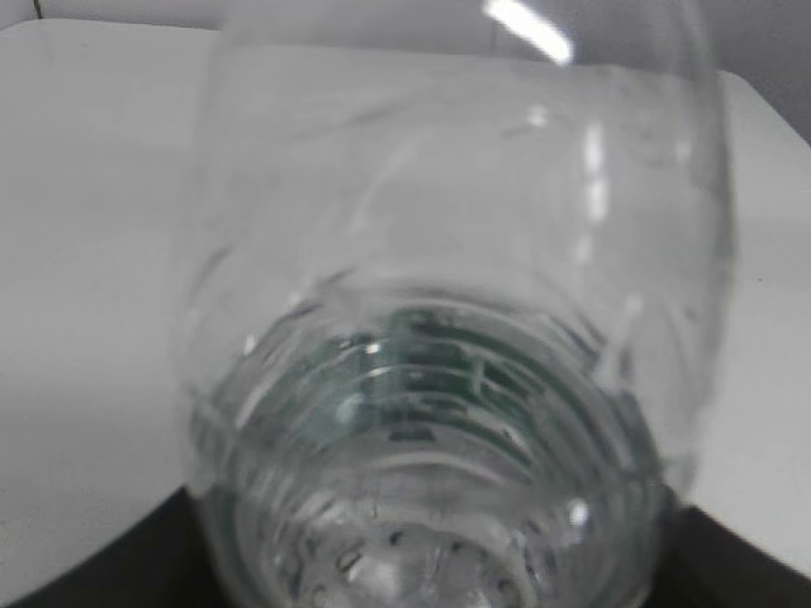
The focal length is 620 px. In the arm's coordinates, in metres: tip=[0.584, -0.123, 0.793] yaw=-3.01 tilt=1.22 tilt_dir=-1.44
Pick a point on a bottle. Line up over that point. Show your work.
Bottle: pixel (456, 253)
Going straight down, the gripper lands at: (412, 595)
Offset right in the image ≈ 0.019 m
Offset up in the image ≈ 0.155 m
Image right, in the arm's axes = (cos(yaw), sin(yaw)) = (cos(-3.01), sin(-3.01)) = (-0.991, -0.131)
Image up, in the arm's axes = (-sin(yaw), cos(yaw)) = (0.131, -0.991)
Move = offset right × image right + offset up × image up = 0.019 × (-0.991, -0.131) + 0.155 × (0.131, -0.991) = (0.001, -0.156) m
New position = tip + move = (0.584, -0.123) + (0.001, -0.156) = (0.585, -0.279) m
Distance to move = √(0.001² + (-0.156)²) = 0.156 m
Already lined up (within 0.02 m)? 0.156 ≥ 0.02, so no
